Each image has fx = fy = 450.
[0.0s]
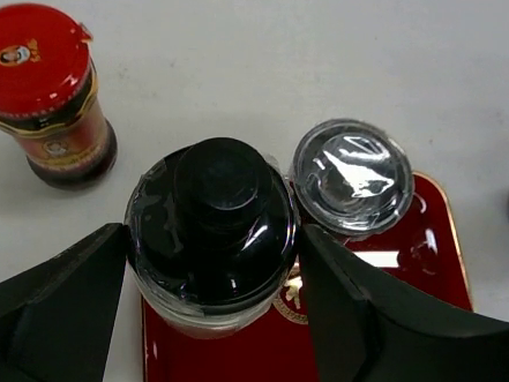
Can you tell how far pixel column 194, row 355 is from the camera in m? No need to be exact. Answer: ~0.31 metres
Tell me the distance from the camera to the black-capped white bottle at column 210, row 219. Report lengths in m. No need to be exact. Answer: ~0.11 metres
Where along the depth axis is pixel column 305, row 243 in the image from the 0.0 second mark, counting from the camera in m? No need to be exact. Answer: ~0.14 metres
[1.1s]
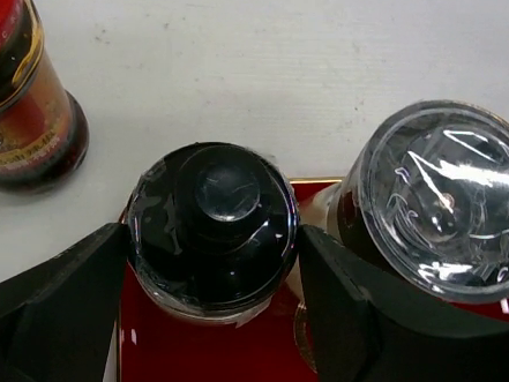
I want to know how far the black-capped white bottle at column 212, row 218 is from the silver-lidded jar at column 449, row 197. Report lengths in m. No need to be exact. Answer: ~0.07 metres
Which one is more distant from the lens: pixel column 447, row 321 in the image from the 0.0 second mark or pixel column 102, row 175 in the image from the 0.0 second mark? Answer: pixel column 102, row 175 in the image from the 0.0 second mark
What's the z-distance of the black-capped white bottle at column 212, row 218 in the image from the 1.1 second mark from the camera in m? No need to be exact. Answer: ~0.11 metres
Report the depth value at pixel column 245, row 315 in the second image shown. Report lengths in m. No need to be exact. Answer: ~0.15 metres
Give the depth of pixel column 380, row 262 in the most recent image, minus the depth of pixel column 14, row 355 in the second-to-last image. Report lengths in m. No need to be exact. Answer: 0.06 metres
